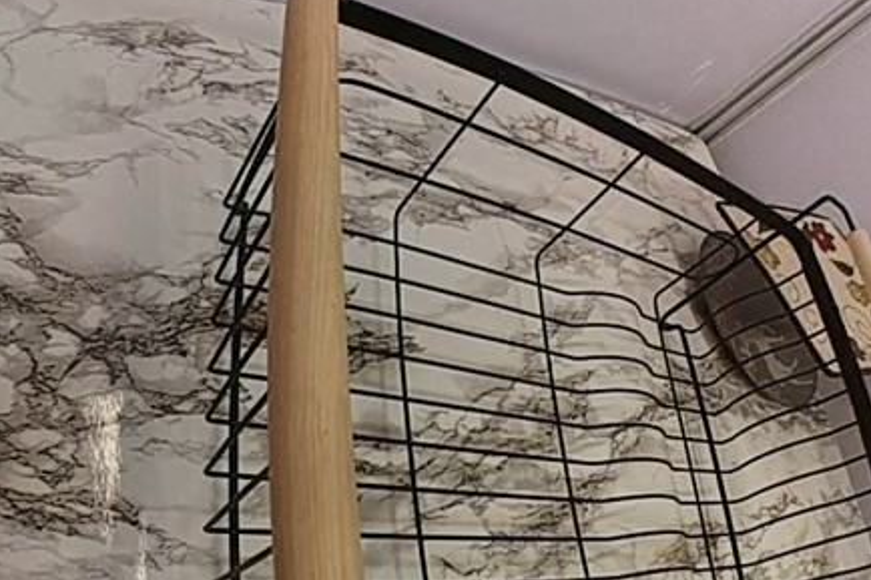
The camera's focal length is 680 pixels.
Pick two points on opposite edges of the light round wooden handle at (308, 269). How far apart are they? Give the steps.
Physical size ≈ 1.7 cm
Edge pixels: (269, 271), (341, 268)
Apparent size = √((341 − 269)² + (271 − 268)²) = 72 px
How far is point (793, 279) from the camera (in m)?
0.53
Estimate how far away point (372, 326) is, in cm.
41.2
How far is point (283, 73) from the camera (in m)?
0.19
